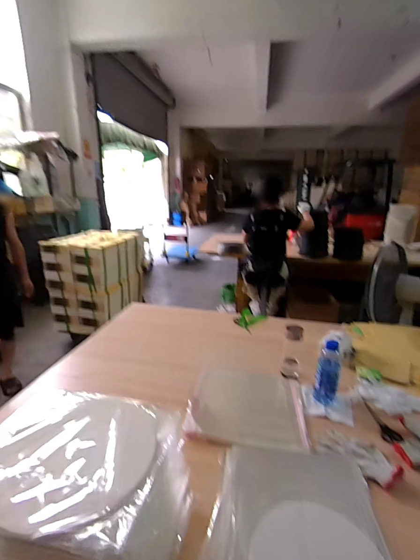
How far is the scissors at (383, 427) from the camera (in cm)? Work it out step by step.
Edges: (363, 401), (403, 440)
Physical size across the line of sight ≈ 16.6 cm
Size in pixels = √((403 - 363)² + (440 - 401)²) = 56 px
Focal length ≈ 290 px
Distance = focal length · physical size / size in pixels = 290 · 16.6 / 56 = 86.0 cm
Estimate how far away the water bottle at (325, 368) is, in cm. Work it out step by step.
Edges: (333, 339), (322, 405)
Physical size across the line of sight ≈ 20.8 cm
Size in pixels = √((333 - 322)² + (405 - 339)²) = 67 px
Distance = focal length · physical size / size in pixels = 290 · 20.8 / 67 = 90.0 cm
